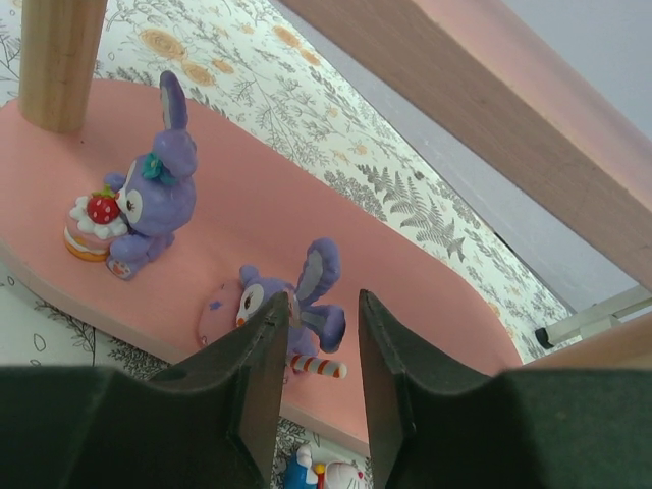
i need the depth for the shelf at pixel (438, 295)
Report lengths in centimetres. Around 32.0 cm.
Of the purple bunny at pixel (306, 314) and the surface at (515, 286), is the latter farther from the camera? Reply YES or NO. YES.
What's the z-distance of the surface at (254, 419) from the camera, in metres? The surface at (254, 419) sits about 0.074 m away.
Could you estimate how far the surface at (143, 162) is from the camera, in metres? I'd say 0.161 m.
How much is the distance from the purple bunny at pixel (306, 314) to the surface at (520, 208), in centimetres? Around 47.6 cm, point to point.
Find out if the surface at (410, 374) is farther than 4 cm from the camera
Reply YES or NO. YES.
